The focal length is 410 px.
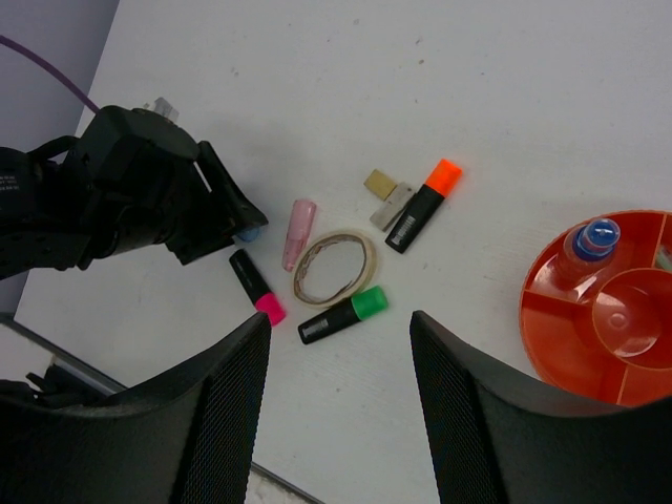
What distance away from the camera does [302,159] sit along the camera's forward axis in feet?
1.651

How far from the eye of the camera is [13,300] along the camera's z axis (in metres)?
0.710

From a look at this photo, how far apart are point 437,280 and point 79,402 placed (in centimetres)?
49.2

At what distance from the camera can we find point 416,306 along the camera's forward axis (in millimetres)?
423

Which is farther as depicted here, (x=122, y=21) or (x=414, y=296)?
(x=122, y=21)

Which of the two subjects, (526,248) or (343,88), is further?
(343,88)

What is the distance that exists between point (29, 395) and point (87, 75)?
0.555 metres

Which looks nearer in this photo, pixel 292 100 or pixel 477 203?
pixel 477 203

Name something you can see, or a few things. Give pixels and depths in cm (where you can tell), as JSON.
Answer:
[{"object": "clear bottle", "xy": [593, 239]}, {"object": "orange pot", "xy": [551, 356], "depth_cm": 31.9}]

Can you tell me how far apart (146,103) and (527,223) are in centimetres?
57.3

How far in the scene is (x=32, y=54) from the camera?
63.7cm

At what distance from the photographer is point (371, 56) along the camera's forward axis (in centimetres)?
48.8

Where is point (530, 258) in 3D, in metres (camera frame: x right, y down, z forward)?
(0.176, 0.000, 0.388)

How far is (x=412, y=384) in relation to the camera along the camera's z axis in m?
0.413

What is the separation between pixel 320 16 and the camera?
0.527 m

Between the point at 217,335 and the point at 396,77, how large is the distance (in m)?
0.375

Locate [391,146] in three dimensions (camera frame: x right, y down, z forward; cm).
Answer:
(5.2, -12.5, 46.1)

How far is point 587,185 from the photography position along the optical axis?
1.241 ft
